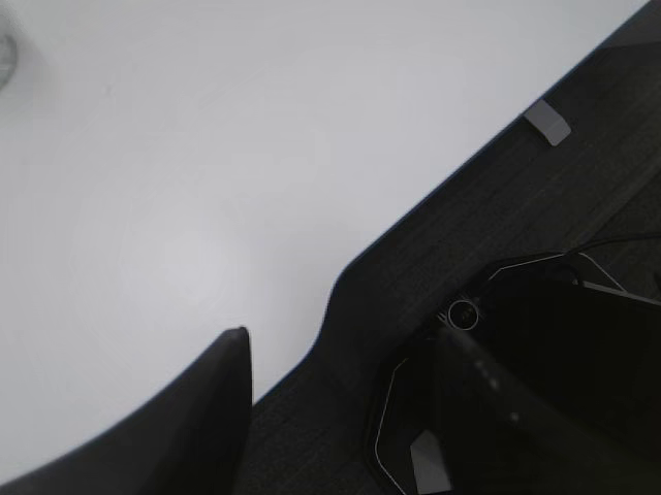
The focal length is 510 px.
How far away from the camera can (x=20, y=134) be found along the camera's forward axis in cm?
32.6

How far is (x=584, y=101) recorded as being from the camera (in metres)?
1.054

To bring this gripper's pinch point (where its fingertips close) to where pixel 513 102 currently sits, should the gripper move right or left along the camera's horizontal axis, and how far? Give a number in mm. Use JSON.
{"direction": "right", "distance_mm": 116}

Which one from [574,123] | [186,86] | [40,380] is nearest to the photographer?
[40,380]

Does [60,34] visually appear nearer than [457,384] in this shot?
No

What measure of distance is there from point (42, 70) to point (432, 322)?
0.718m

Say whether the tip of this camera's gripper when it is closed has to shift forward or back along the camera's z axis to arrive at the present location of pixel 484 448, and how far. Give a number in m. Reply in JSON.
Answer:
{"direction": "back", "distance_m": 0.034}

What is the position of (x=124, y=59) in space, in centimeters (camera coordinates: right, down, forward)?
(-13.7, -11.4, 34.1)

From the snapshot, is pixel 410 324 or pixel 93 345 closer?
pixel 93 345

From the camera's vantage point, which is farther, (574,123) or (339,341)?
(574,123)

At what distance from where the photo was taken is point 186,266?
30.2cm

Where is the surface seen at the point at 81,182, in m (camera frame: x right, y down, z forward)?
(-0.155, -0.030, 0.317)

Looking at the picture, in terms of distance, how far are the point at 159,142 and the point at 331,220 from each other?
0.395ft

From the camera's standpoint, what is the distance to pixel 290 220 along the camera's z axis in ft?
1.018

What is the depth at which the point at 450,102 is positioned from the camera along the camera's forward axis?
0.332 meters

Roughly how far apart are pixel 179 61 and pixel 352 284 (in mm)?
674

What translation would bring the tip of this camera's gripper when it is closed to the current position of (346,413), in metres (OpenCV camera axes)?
(0.025, 0.290, 0.785)

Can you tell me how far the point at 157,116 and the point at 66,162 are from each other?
2.46 inches

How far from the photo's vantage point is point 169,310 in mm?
295

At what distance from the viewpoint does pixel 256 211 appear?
12.27 inches

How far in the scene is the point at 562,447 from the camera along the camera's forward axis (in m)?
0.072

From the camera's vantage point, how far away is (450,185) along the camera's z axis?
39.87 inches

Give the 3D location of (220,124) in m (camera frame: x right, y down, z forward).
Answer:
(-0.071, -0.068, 0.328)

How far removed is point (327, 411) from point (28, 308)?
0.691 m

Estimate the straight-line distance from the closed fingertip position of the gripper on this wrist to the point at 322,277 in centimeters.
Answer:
18.1

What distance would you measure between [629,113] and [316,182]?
976mm

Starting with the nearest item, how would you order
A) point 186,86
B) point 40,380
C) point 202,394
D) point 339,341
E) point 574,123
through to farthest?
point 202,394, point 40,380, point 186,86, point 339,341, point 574,123
